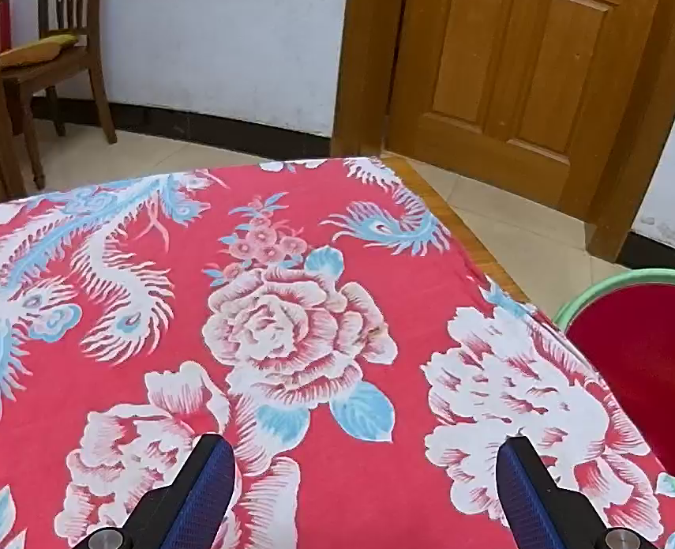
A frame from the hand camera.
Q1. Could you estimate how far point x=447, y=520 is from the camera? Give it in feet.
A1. ~0.7 ft

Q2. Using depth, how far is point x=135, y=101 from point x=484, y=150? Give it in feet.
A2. ~4.4 ft

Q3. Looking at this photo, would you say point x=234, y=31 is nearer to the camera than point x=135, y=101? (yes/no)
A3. Yes

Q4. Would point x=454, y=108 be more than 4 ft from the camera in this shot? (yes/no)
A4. Yes

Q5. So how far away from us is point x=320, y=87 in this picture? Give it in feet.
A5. ~4.9 ft

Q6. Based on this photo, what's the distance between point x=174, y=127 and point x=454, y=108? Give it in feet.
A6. ~3.4 ft

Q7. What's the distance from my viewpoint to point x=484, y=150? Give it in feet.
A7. ~5.3 ft

